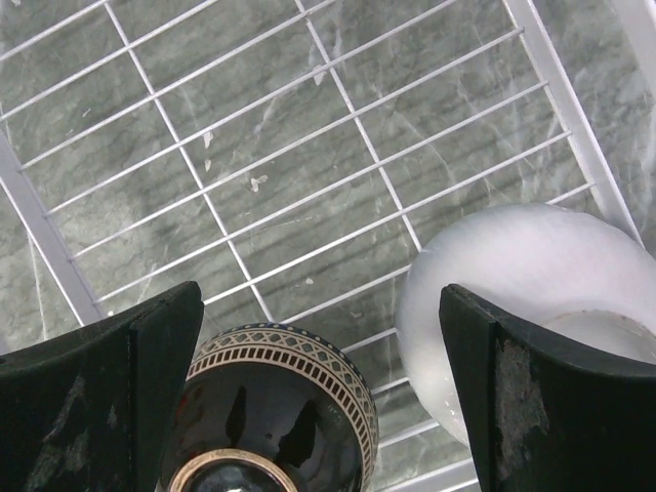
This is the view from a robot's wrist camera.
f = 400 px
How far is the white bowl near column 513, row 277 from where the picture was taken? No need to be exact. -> 6 in.
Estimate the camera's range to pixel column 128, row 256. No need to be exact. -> 10 in.
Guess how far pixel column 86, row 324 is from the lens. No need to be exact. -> 10 in.
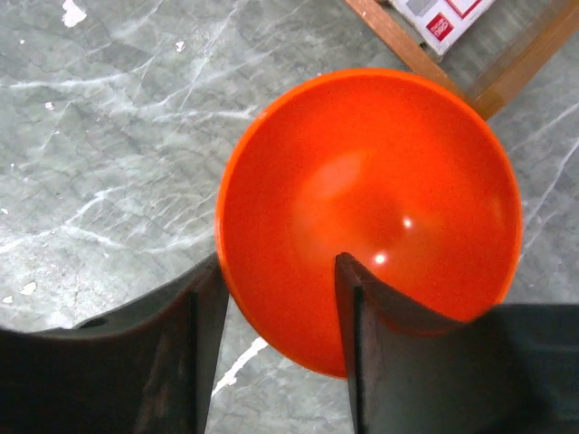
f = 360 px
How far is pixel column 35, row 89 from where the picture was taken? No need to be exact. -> 7 in.
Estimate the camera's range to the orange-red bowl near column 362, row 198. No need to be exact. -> 6 in.
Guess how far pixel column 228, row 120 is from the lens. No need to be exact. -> 7 in.
